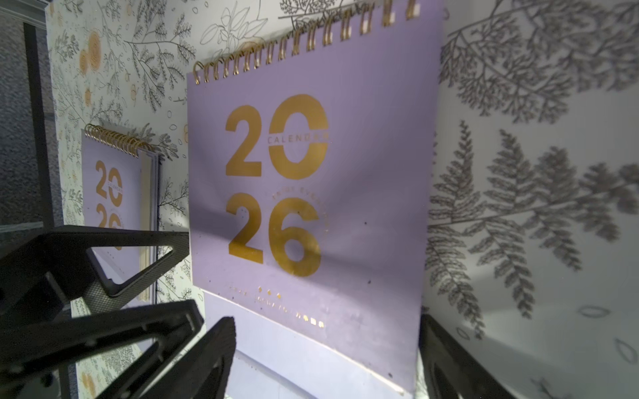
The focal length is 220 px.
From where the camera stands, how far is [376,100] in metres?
0.10

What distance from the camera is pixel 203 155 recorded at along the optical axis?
16.2 cm

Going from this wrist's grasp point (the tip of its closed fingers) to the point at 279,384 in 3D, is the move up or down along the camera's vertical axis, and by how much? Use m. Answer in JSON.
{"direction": "down", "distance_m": 0.062}

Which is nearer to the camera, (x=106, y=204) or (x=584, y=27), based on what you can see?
(x=584, y=27)

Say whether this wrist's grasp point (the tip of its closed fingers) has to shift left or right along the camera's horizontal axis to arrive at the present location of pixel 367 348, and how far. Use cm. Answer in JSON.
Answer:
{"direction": "right", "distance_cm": 2.2}

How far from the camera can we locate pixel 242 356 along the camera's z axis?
16.4 cm

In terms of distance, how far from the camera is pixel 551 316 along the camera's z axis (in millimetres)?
77

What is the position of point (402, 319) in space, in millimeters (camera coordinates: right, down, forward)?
(36, 49, 100)

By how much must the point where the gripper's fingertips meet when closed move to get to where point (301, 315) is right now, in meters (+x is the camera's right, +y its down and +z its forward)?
(-0.013, 0.012, 0.035)

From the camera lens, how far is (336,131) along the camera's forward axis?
0.10m

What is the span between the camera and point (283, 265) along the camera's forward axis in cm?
13.3

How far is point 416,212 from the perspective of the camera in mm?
93

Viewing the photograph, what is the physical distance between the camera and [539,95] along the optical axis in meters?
0.07

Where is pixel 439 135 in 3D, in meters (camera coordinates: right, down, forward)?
(0.047, -0.024, 0.089)

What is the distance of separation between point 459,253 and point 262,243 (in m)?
0.10

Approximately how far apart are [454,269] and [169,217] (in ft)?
0.74

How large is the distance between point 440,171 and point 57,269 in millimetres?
228

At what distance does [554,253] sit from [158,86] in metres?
0.28

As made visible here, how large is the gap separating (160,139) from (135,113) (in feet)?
0.19

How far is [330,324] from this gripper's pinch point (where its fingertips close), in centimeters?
2.8

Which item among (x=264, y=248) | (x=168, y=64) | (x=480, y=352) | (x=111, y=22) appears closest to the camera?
(x=480, y=352)

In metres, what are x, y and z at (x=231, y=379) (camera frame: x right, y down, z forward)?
(-0.071, 0.129, 0.174)

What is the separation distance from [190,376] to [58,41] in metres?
0.51

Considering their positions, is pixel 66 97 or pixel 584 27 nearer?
pixel 584 27

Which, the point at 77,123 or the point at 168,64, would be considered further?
the point at 77,123

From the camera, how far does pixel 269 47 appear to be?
0.12m

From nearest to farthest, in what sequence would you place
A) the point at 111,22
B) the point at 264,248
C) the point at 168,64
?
the point at 264,248 < the point at 168,64 < the point at 111,22
